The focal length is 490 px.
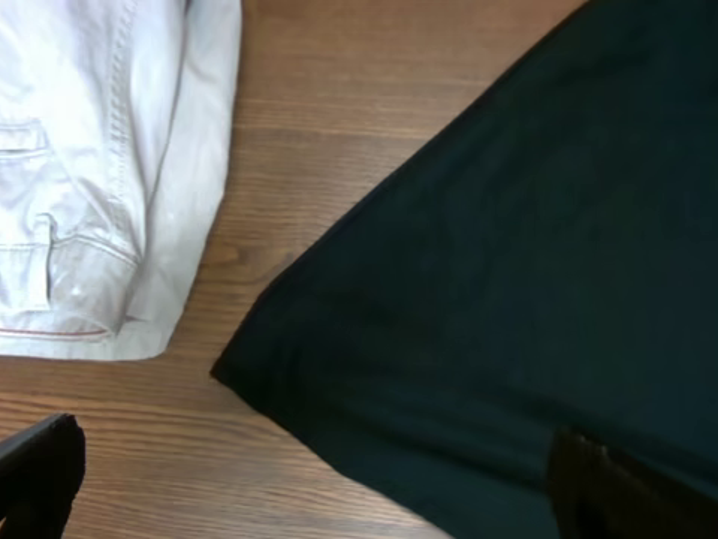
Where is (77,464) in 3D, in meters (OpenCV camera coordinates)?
(-0.055, 0.039, 0.091)

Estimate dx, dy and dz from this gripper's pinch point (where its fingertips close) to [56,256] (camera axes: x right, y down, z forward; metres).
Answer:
(-0.159, -0.041, 0.160)

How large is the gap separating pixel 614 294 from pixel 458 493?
0.184 m

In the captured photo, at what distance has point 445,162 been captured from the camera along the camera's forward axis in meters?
0.362

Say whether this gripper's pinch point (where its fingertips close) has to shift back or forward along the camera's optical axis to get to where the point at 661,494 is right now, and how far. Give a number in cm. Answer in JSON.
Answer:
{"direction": "back", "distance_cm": 2.5}

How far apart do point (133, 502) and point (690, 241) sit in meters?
0.452

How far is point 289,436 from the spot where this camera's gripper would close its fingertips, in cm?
27.7

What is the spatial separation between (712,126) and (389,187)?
0.239 m

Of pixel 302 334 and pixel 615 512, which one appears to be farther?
pixel 302 334

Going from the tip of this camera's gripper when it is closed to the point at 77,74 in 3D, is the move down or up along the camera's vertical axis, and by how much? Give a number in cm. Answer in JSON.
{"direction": "up", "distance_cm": 13.6}

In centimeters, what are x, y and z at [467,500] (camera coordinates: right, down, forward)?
(7.8, 16.8, 35.9)

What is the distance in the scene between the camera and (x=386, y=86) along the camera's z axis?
0.361 metres

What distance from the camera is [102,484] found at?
0.345 meters

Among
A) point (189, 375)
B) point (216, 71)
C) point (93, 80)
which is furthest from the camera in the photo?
point (189, 375)

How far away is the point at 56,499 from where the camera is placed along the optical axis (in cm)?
8.2

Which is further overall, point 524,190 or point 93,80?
point 524,190

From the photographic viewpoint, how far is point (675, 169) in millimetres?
371

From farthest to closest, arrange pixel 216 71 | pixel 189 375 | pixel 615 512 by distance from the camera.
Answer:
pixel 189 375 → pixel 216 71 → pixel 615 512

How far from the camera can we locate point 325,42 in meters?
0.358

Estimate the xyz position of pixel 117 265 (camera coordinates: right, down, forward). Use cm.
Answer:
(-12.7, -0.2, 24.6)

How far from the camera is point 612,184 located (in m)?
0.369

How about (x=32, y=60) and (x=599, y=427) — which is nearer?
(x=32, y=60)

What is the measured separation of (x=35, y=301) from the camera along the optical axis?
0.846 ft

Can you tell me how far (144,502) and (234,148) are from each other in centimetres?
27.1

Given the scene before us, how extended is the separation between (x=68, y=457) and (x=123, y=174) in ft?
0.657

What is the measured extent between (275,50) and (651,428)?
39.1 cm

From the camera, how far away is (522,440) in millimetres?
362
